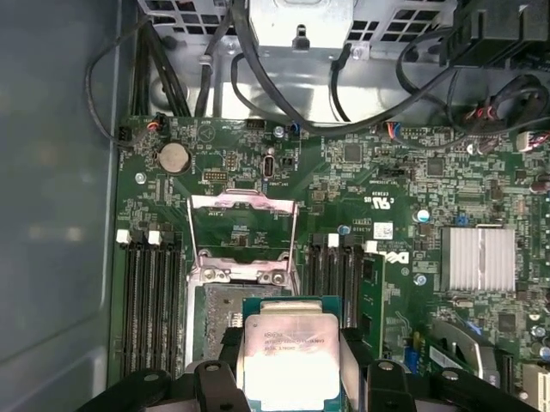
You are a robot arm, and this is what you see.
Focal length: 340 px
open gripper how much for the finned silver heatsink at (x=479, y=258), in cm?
about 4.6 centimetres
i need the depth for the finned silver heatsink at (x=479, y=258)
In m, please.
about 0.221 metres
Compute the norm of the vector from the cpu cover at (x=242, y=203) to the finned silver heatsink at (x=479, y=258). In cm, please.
about 16.0 centimetres
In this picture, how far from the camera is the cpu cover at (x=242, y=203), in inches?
about 9.2 inches
